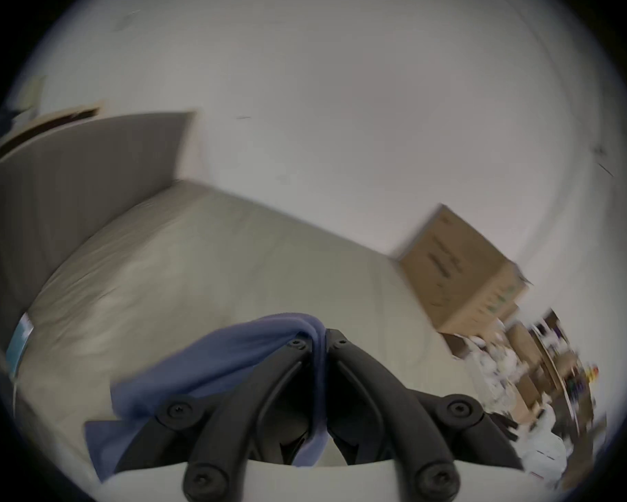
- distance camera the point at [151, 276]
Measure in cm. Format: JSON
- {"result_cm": 41}
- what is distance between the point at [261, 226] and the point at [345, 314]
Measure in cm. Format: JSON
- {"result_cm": 52}
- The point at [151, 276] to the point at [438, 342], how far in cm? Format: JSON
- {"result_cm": 113}
